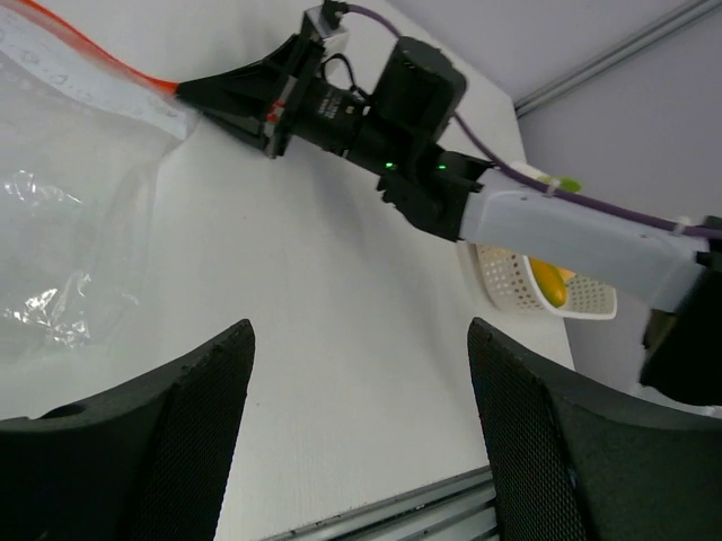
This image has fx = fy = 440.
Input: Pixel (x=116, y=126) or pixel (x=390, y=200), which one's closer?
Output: pixel (x=116, y=126)
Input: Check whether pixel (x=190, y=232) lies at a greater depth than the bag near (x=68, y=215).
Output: Yes.
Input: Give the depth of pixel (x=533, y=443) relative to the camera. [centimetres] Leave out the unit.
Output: 9
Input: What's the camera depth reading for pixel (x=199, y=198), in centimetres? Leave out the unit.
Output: 37
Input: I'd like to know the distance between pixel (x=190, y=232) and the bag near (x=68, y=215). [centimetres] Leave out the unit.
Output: 8
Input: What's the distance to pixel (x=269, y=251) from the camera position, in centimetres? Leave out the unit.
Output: 41
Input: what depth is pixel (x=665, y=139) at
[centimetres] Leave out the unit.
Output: 80
